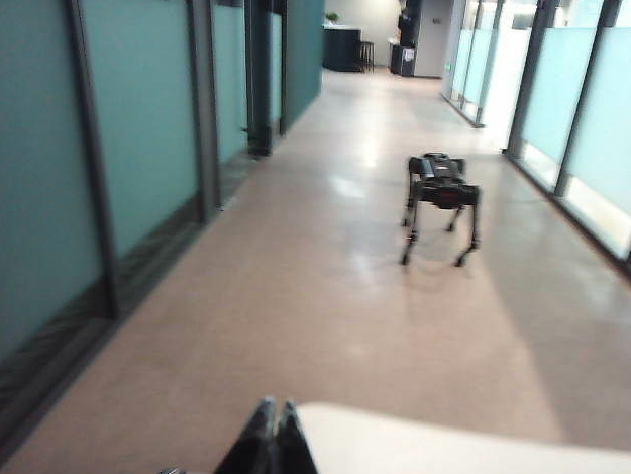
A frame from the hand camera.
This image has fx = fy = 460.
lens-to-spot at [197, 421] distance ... 1.28 m.
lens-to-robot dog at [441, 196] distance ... 1.99 m.
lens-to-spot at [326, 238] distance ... 2.41 m.
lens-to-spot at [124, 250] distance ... 1.67 m.
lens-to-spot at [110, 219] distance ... 1.49 m.
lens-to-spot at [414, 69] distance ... 7.12 m.
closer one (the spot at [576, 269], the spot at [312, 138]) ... The spot at [576, 269].
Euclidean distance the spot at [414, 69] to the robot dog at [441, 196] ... 5.76 m.
